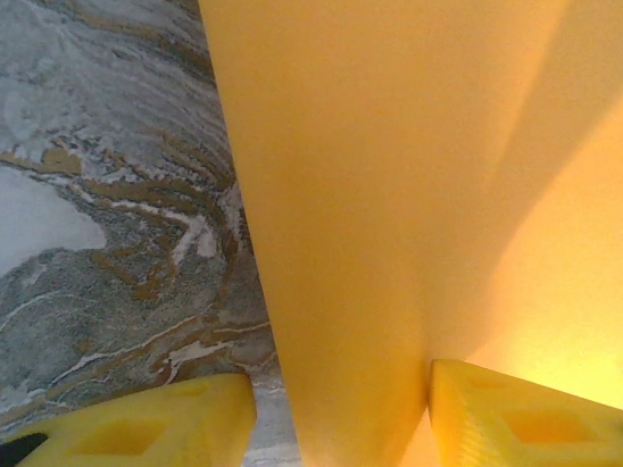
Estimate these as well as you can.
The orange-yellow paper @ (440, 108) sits 8 cm from the camera.
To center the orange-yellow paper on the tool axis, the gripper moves 2 cm to the right and 5 cm up.
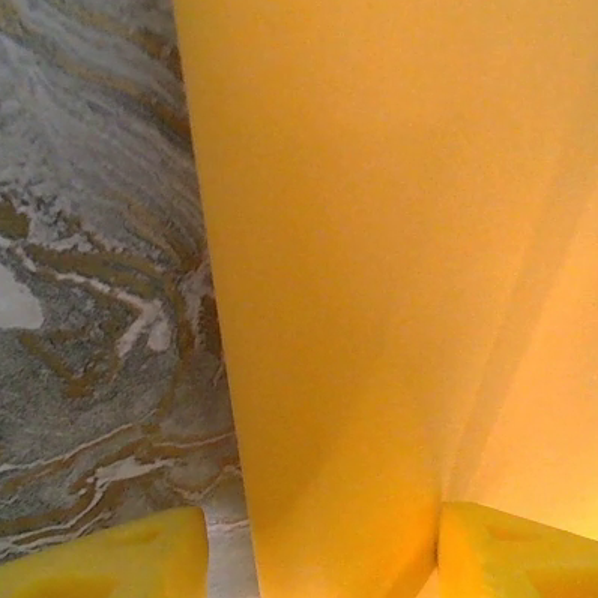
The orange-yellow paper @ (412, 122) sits 8 cm from the camera.
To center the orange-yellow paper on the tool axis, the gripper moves 1 cm to the right and 6 cm up.
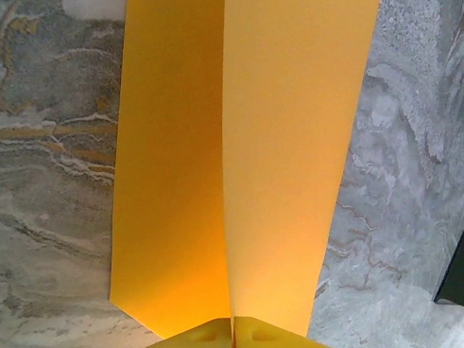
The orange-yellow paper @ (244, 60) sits 9 cm from the camera.
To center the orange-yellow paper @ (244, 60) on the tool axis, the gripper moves 0 cm to the right and 6 cm up.
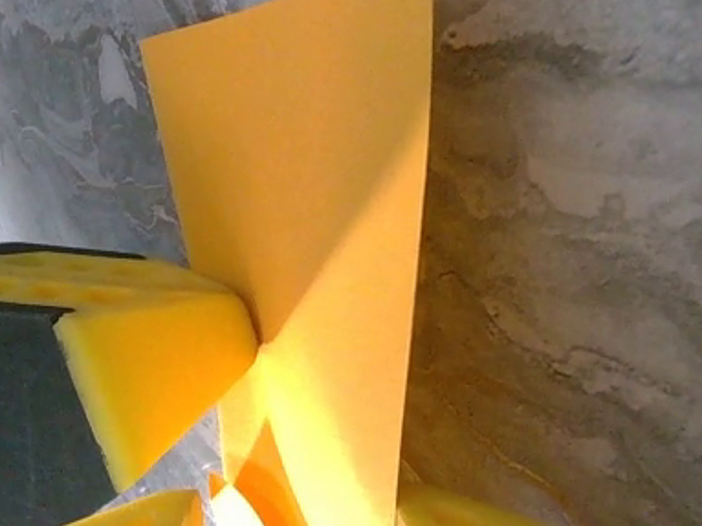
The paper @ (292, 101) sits 12 cm from the camera.
